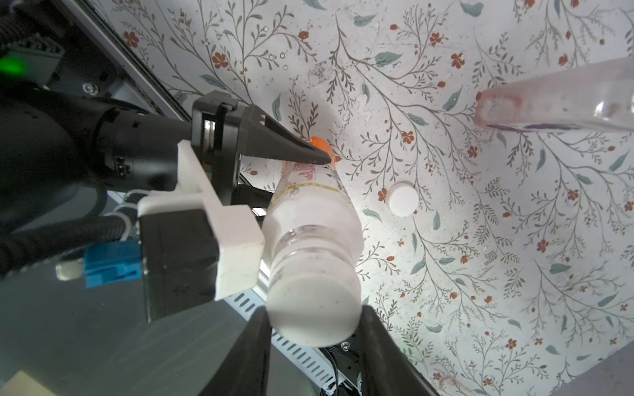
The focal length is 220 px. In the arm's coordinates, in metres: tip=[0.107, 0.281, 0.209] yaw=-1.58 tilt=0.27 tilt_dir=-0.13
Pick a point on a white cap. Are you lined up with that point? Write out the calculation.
White cap: at (313, 310)
Going straight down, the gripper lands at: (315, 320)
Error right in the picture: about -0.001 m
Error up in the picture: about 0.009 m
Picture right, in the arm's axes = (cos(yaw), sin(yaw)) = (cos(-1.58), sin(-1.58)) = (-0.009, -1.000)
Picture up, in the arm's axes = (-sin(yaw), cos(yaw)) = (1.000, -0.009)
Move = error right * picture right + error up * picture up = -0.001 * (-0.009, -1.000) + 0.009 * (1.000, -0.009) = (0.009, 0.001) m
Goal = tip + move = (0.107, 0.281) + (0.009, 0.001) = (0.116, 0.282) m
Length of the move = sqrt(0.009^2 + 0.001^2) = 0.009 m
Lined up (within 0.02 m)? 0.009 < 0.02, so yes
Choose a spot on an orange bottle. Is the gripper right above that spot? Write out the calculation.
Orange bottle: at (310, 222)
Going straight down, the gripper lands at: (315, 320)
Error right in the picture: about -0.002 m
Error up in the picture: about 0.034 m
Picture right, in the arm's axes = (cos(yaw), sin(yaw)) = (cos(-1.58), sin(-1.58)) = (-0.009, -1.000)
Picture up, in the arm's axes = (-sin(yaw), cos(yaw)) = (1.000, -0.009)
Move = error right * picture right + error up * picture up = -0.002 * (-0.009, -1.000) + 0.034 * (1.000, -0.009) = (0.034, 0.002) m
Goal = tip + move = (0.107, 0.281) + (0.034, 0.002) = (0.141, 0.283) m
Length of the move = sqrt(0.034^2 + 0.002^2) = 0.034 m
Lined up (within 0.02 m)? 0.034 >= 0.02, so no
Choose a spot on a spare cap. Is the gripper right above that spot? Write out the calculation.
Spare cap: at (400, 198)
Going straight down, the gripper lands at: (315, 320)
Error right in the picture: about 0.114 m
Error up in the picture: about 0.009 m
Picture right, in the arm's axes = (cos(yaw), sin(yaw)) = (cos(-1.58), sin(-1.58)) = (-0.009, -1.000)
Picture up, in the arm's axes = (-sin(yaw), cos(yaw)) = (1.000, -0.009)
Move = error right * picture right + error up * picture up = 0.114 * (-0.009, -1.000) + 0.009 * (1.000, -0.009) = (0.008, -0.114) m
Goal = tip + move = (0.107, 0.281) + (0.008, -0.114) = (0.115, 0.167) m
Length of the move = sqrt(0.008^2 + (-0.114)^2) = 0.114 m
Lined up (within 0.02 m)? 0.114 >= 0.02, so no
